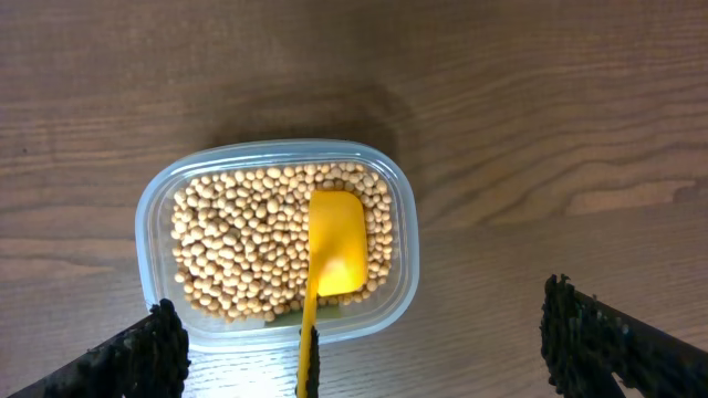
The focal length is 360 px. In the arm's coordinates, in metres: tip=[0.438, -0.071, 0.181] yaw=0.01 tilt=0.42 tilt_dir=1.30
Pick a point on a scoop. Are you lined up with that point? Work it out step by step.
Scoop: pixel (337, 230)
Going straight down, the gripper lands at: (326, 253)
Offset right in the image ≈ 0.006 m
Offset up in the image ≈ 0.013 m
Image right, in the arm's axes = (cos(yaw), sin(yaw)) = (cos(0.01), sin(0.01)) = (1.000, 0.010)
Image up, in the arm's axes = (-sin(yaw), cos(yaw)) = (-0.010, 1.000)
Move = offset right × image right + offset up × image up = 0.006 × (1.000, 0.010) + 0.013 × (-0.010, 1.000) = (0.006, 0.013) m
Target = tip + move = (0.438, -0.071) + (0.006, 0.013) = (0.444, -0.058) m
Length of the move = √(0.006² + 0.013²) = 0.014 m
Lined up (within 0.02 m)? 0.014 < 0.02, so yes
